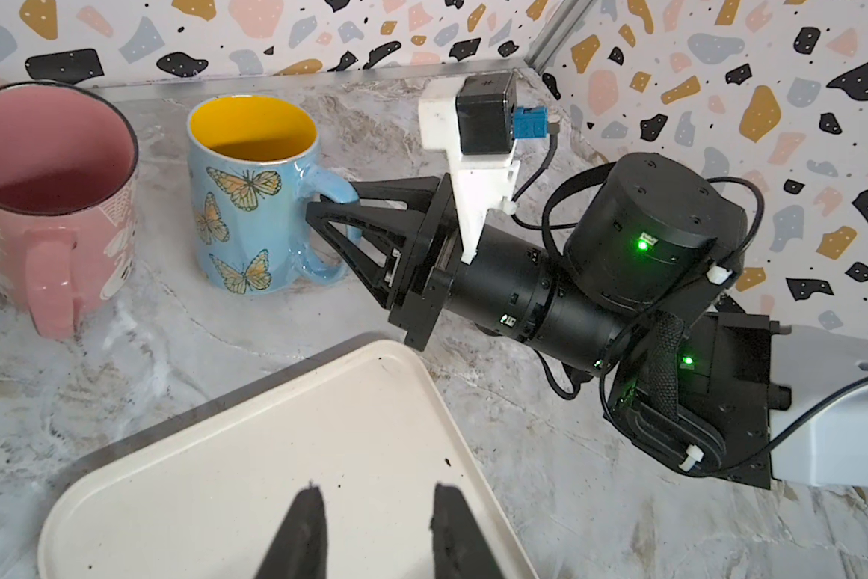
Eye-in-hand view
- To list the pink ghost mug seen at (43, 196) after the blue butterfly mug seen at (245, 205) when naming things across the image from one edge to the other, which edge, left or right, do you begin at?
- right
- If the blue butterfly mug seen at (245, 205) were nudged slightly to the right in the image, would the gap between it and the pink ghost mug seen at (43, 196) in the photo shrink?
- no
